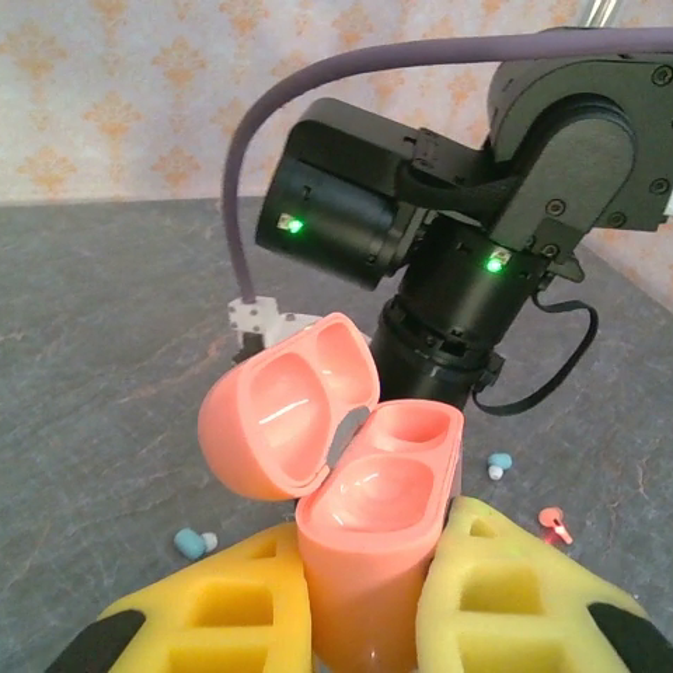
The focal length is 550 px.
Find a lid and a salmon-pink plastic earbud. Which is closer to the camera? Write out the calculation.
Lid: pixel (271, 417), depth ≈ 8.7 cm
Salmon-pink plastic earbud: pixel (551, 518), depth ≈ 45.5 cm
Comparison: 8.7 < 45.5
Closer: lid
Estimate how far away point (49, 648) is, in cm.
30.9
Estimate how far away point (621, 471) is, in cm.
52.5
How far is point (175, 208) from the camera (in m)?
0.686
